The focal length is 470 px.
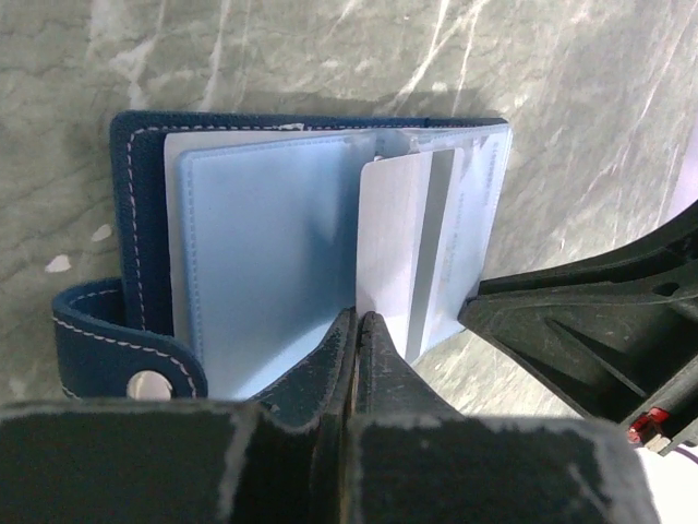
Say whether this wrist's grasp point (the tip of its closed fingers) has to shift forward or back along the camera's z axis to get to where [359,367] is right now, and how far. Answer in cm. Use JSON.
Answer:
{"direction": "back", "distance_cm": 5.2}

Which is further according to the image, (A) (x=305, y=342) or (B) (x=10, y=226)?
(A) (x=305, y=342)

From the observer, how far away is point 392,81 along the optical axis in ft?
0.508

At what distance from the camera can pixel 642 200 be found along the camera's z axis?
15.44 inches

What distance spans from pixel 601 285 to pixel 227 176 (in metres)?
0.154

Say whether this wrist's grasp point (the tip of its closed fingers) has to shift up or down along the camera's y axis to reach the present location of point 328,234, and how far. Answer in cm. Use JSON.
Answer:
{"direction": "up", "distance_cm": 2.7}

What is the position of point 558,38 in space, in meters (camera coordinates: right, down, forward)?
(0.099, -0.105, 0.215)

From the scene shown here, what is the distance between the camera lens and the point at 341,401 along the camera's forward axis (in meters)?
0.081

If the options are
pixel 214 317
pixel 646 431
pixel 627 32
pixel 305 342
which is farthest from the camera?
pixel 627 32

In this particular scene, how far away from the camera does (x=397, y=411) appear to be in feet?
0.242

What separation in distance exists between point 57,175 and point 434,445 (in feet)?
0.333

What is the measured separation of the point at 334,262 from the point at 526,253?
6.36 inches

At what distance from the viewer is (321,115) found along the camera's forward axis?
0.141m

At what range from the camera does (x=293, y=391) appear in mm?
84

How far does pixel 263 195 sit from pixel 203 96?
27 mm

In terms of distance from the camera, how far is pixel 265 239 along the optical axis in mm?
124

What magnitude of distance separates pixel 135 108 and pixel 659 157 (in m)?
0.426

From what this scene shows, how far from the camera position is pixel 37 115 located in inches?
3.81

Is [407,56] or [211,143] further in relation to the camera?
[407,56]

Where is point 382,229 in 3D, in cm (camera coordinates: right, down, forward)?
(1.0, -1.0, 14.4)

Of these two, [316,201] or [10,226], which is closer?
[10,226]

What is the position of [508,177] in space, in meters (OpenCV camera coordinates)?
(0.078, -0.041, 0.225)

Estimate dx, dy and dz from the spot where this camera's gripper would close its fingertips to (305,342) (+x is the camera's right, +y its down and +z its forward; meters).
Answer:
(-0.018, 0.007, 0.001)

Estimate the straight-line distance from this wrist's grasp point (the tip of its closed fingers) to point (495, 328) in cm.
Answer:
7.9

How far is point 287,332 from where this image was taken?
142mm

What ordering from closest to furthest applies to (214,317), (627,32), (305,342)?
1. (214,317)
2. (305,342)
3. (627,32)

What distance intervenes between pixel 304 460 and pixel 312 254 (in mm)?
95
